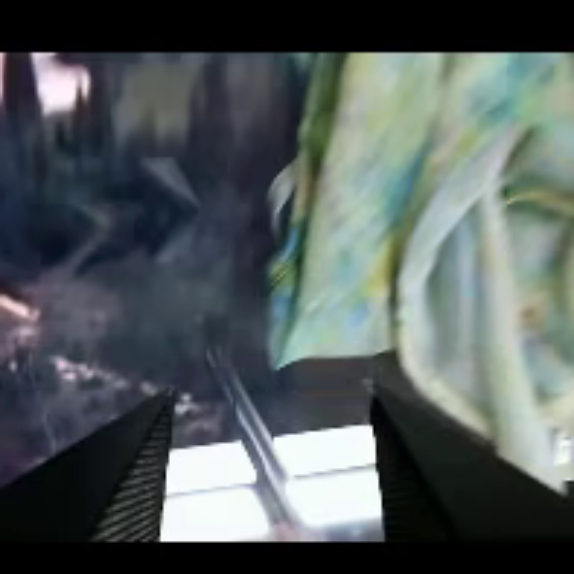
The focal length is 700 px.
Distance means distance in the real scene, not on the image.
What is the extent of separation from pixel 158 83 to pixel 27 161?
4.7cm

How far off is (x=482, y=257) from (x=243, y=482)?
0.12m

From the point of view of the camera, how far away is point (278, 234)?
0.24 metres

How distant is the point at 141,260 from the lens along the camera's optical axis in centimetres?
23.0

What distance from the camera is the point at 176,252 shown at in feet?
0.77

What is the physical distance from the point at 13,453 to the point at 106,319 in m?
0.06

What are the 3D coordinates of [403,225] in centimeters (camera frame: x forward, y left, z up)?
(25.7, -4.2, 2.2)

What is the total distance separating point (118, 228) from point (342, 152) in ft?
0.26

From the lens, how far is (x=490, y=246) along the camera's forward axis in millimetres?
267

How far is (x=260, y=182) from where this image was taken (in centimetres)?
23.7

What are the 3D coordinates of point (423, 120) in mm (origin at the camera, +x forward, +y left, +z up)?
(248, -47, 58)

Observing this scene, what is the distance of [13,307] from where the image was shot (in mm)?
220

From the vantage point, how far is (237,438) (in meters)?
0.26

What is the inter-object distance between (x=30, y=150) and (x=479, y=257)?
0.16 meters

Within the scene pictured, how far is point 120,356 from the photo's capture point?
23.6 centimetres

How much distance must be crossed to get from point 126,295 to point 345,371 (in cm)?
8.8

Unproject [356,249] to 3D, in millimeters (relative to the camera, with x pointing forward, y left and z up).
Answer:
(254, -25, 14)

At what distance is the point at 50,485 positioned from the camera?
3.30 inches
